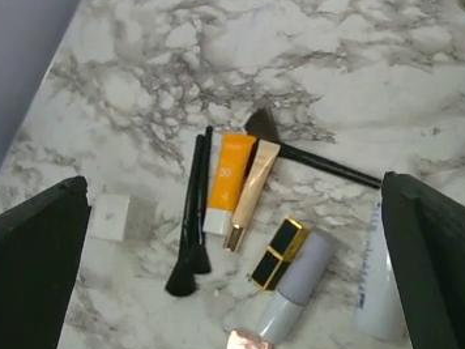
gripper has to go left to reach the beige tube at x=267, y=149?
Nope
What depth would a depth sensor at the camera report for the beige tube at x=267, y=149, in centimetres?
Approx. 57.5 cm
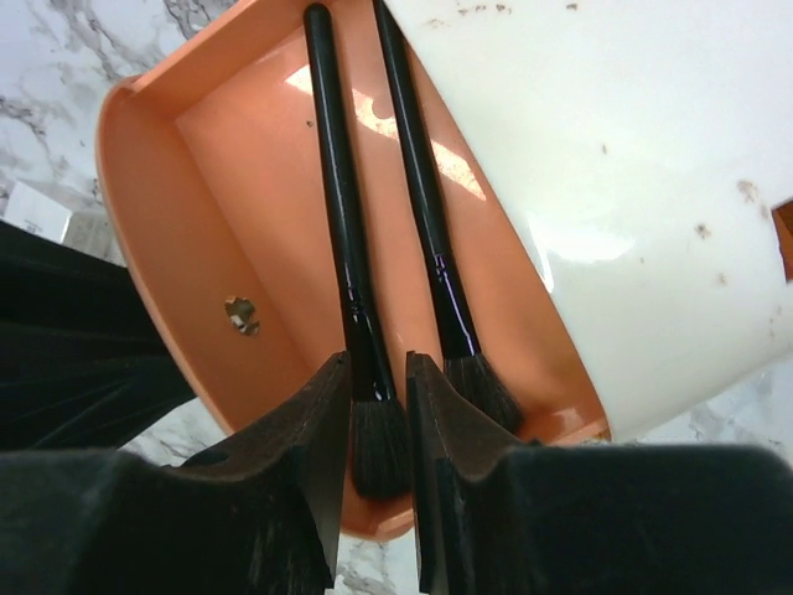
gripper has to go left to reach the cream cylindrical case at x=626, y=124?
Nope
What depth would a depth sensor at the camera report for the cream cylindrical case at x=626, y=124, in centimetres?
Approx. 10.6 cm
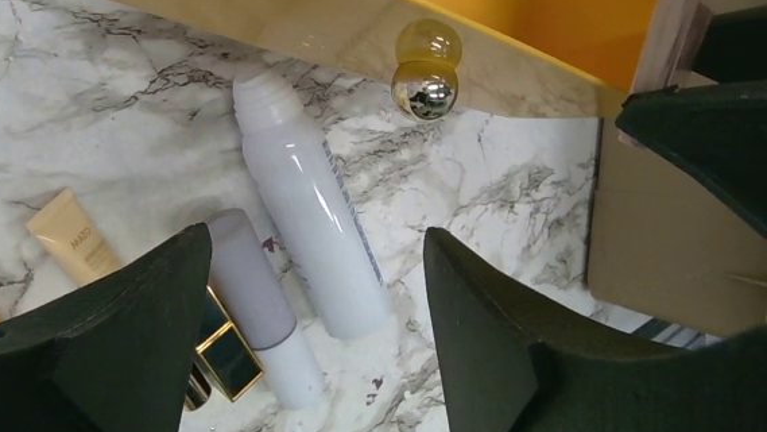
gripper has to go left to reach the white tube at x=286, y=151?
Yep
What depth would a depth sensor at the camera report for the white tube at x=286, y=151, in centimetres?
Approx. 26.5 cm
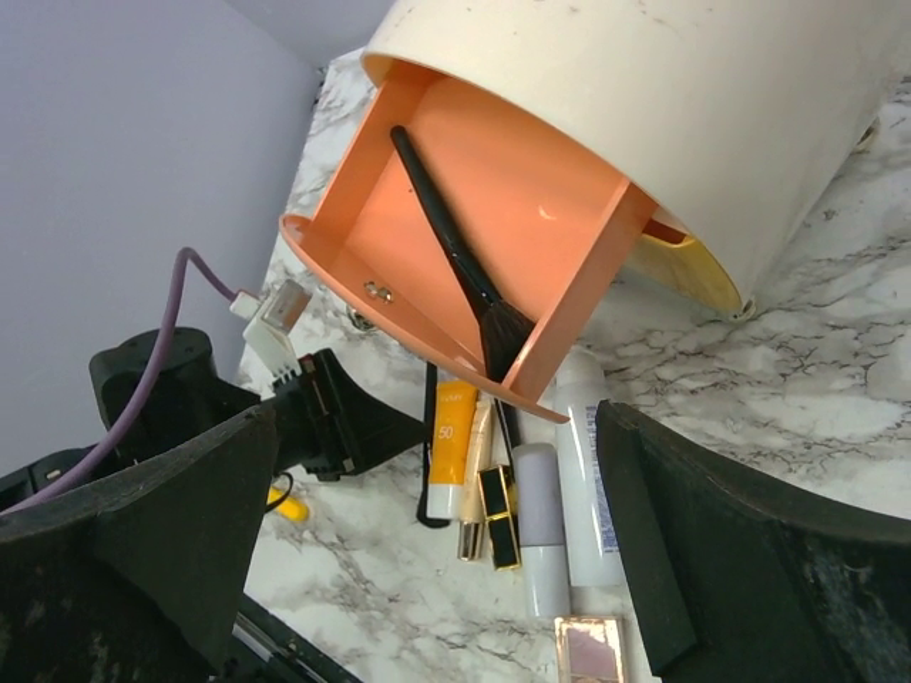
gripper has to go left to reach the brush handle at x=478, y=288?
Nope
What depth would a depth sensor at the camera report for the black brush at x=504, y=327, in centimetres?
Approx. 24.1 cm
